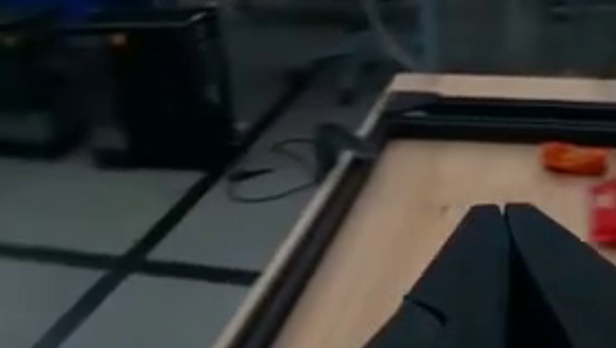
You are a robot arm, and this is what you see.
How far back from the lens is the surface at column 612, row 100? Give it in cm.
about 75.0 cm
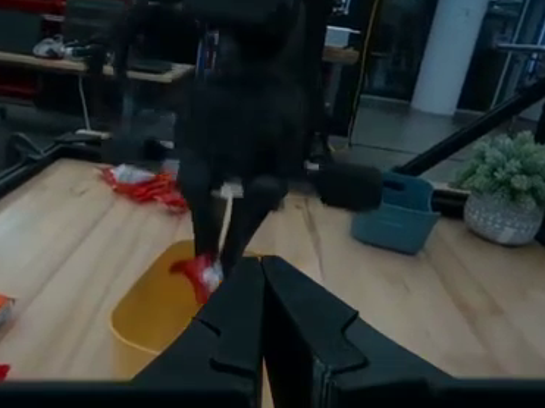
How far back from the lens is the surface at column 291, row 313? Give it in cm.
about 7.7 cm
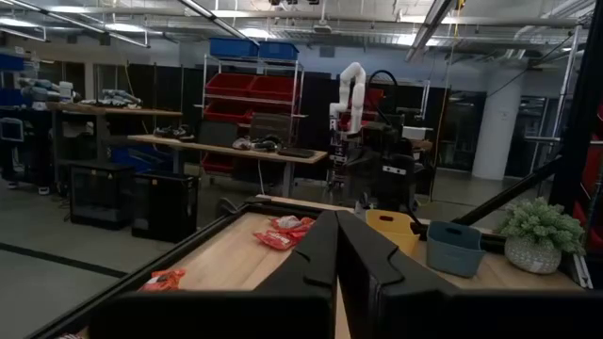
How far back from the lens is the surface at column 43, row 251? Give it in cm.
about 211.3 cm
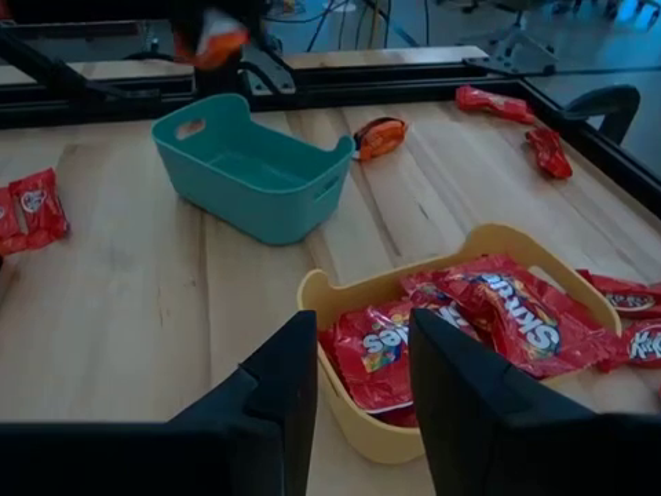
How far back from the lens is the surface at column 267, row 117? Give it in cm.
about 50.9 cm
